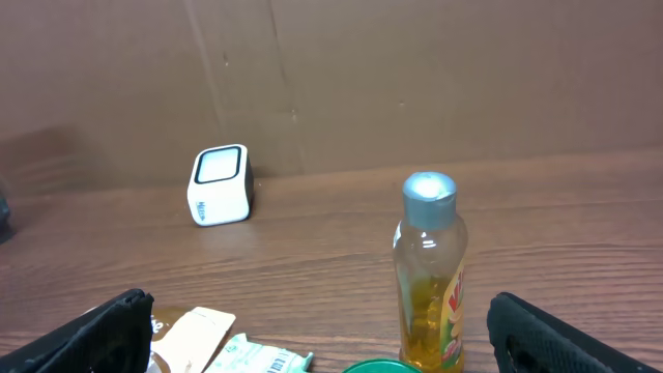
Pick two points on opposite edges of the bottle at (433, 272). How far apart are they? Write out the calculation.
Real size ≈ 4.1 cm
Edge pixels: (396, 272), (462, 272)
Size in pixels = 462 − 396 = 66 px
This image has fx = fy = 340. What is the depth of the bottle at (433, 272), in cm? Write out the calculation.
Distance = focal length × real size / size in pixels = 340 × 4.1 / 66 = 21.1 cm
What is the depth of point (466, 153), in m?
0.587
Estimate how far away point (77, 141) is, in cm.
71.6
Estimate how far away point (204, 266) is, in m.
0.431
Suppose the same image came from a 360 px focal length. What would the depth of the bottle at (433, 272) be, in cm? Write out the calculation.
Distance = focal length × real size / size in pixels = 360 × 4.1 / 66 = 22.4 cm
